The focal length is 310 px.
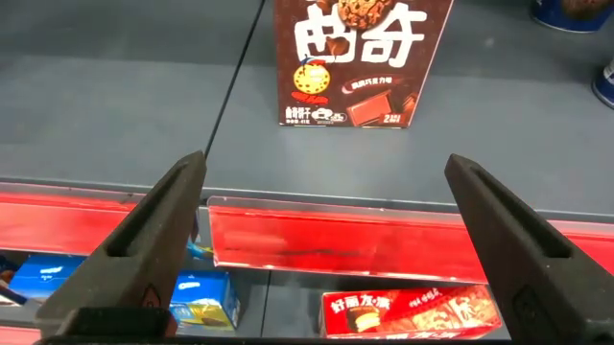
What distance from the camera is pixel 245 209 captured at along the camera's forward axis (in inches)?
7.31

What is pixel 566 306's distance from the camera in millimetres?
65

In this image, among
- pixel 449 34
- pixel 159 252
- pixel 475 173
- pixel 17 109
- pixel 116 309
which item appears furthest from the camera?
pixel 449 34

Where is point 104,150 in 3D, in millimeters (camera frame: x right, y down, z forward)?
(-135, -14, 207)

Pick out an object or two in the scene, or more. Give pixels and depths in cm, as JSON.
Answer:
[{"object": "brown cookie box", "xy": [351, 62], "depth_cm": 18.6}, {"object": "red shelf-edge strip", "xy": [336, 243], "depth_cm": 19.1}, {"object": "red box", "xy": [413, 311], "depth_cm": 45.6}]

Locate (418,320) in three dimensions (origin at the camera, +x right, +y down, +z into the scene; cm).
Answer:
(16.3, 21.4, 44.9)

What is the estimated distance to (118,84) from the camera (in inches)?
9.80

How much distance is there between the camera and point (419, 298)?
46.7 centimetres

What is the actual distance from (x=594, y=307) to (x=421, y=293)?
45.0cm

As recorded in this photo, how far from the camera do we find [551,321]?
0.229ft

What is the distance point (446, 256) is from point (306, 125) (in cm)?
12.5

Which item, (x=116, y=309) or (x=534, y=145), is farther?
(x=534, y=145)

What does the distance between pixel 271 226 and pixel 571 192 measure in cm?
18.6

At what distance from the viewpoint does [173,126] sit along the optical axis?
0.223m

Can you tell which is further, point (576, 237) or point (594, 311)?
point (576, 237)

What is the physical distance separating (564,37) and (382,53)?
0.821 feet

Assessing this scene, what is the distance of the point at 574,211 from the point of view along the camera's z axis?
184 mm

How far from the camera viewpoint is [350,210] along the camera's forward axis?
0.183 meters
